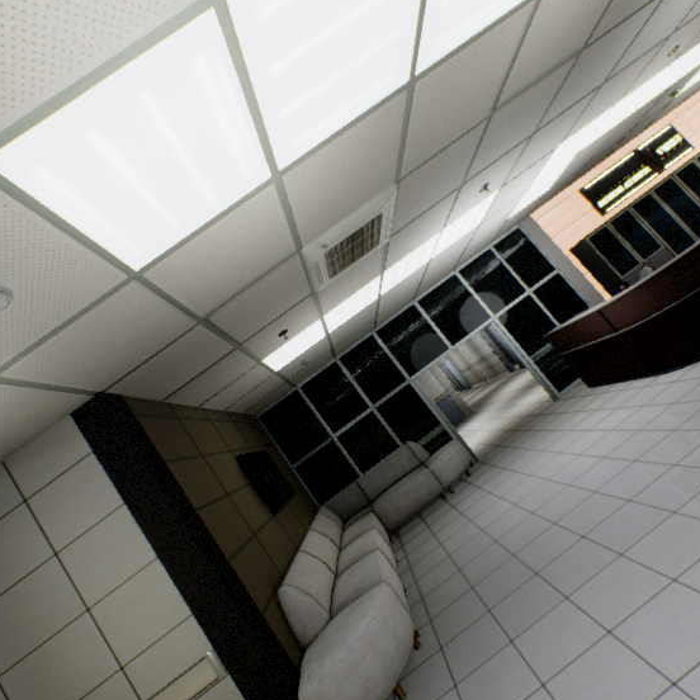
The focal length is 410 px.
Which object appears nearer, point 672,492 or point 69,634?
point 69,634

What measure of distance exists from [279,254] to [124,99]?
1.74 metres

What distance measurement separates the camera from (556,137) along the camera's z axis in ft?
17.6

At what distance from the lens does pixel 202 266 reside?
2.69m

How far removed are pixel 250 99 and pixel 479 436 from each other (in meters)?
9.13

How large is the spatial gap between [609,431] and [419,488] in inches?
122

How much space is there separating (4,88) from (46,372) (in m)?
1.81

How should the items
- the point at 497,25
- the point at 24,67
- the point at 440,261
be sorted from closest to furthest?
1. the point at 24,67
2. the point at 497,25
3. the point at 440,261

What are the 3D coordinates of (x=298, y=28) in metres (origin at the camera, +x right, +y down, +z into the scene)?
(-0.22, -1.33, 1.75)

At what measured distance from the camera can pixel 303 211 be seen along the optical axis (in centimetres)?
294

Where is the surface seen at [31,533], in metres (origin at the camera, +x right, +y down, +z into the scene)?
(-2.47, 1.42, 3.00)

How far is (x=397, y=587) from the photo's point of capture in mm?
3914

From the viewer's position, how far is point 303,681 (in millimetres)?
2822

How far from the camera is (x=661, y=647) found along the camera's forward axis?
2.07 m

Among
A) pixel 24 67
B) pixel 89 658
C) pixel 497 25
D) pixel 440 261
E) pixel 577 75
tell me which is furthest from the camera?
pixel 440 261

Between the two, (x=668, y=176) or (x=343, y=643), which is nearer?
(x=343, y=643)

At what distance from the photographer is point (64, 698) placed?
2.77m

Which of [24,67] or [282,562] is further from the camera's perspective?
[282,562]

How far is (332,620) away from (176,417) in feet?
8.37

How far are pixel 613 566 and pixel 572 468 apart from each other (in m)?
2.03

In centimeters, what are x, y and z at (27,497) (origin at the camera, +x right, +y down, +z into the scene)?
(-254, 116, 305)

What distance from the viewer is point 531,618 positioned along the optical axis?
2879 mm

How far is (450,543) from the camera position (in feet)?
16.6
